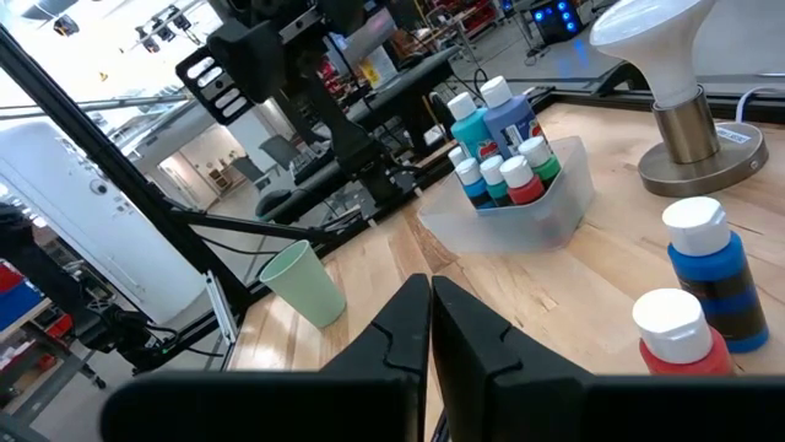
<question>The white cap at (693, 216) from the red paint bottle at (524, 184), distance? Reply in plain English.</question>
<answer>The distance of the white cap at (693, 216) from the red paint bottle at (524, 184) is about 7.3 inches.</answer>
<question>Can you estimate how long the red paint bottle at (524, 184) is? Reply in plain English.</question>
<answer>At its longest, the red paint bottle at (524, 184) measures roughly 1.9 inches.</answer>
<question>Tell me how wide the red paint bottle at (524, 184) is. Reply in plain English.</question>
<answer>Edge to edge, the red paint bottle at (524, 184) spans 1.1 inches.</answer>
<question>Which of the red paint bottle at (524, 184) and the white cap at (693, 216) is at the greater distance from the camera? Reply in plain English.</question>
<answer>Seen from the camera, of the red paint bottle at (524, 184) and the white cap at (693, 216) the further one is the red paint bottle.</answer>
